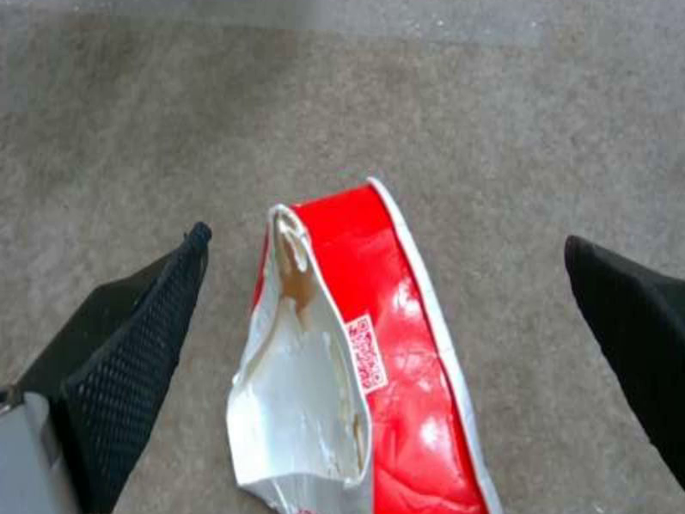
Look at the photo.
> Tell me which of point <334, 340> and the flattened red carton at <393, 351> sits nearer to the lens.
point <334, 340>
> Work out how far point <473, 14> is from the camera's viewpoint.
329 mm
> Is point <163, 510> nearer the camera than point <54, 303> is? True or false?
true
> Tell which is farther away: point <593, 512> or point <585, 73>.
point <585, 73>
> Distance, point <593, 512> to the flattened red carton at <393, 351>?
107 mm
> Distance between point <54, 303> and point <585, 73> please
365 mm
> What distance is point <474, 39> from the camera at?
315 mm
